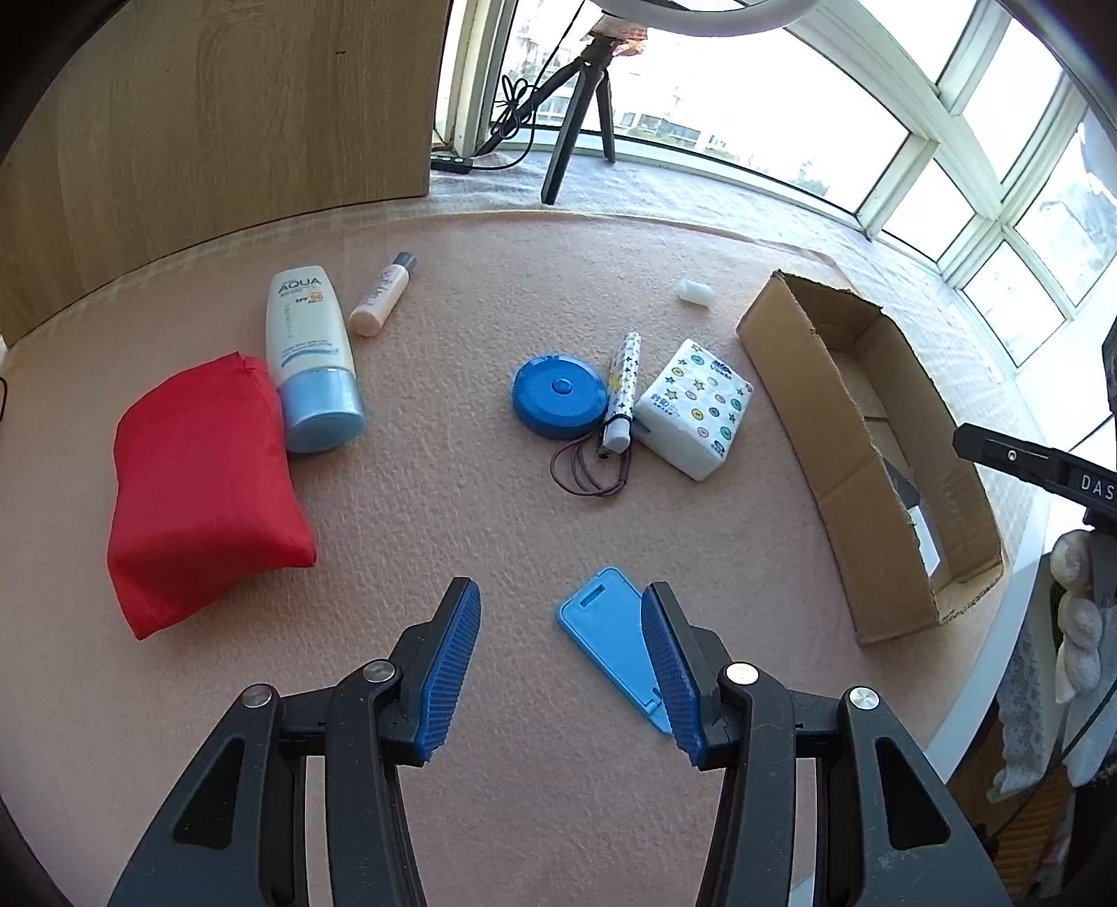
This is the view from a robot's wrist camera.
Sharing only one half of the picture, left or right, which half would mostly show the red pouch?
(A) left
(B) right
A
A pointer held at the red pouch should indicate the round blue disc. Which way in the image does it aim horizontally, left or right?
(A) left
(B) right
B
A robot reported the red pouch as the more distant object compared with the round blue disc. Was that report accurate?
(A) yes
(B) no
B
